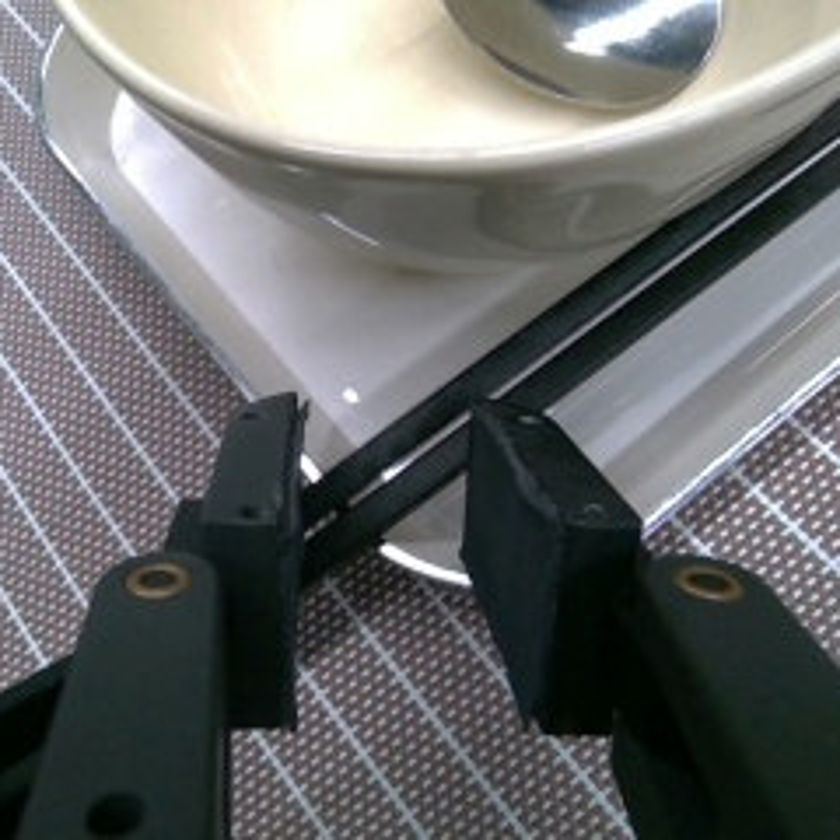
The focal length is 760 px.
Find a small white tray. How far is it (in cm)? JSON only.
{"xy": [348, 330], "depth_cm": 14.5}
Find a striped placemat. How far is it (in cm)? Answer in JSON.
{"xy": [15, 393], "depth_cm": 15.8}
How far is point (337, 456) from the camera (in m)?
0.14
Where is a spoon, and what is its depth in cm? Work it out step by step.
Location: (614, 54)
Opposite edges: (488, 54), (708, 54)
Size in pixels = 708 − 488 = 220 px
Real size ≈ 3.5 cm
Depth = focal length × real size / size in pixels = 760 × 3.5 / 220 = 12.1 cm
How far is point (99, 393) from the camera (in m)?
0.15
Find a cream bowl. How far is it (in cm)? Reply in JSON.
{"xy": [330, 96], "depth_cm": 14.7}
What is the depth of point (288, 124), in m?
0.14
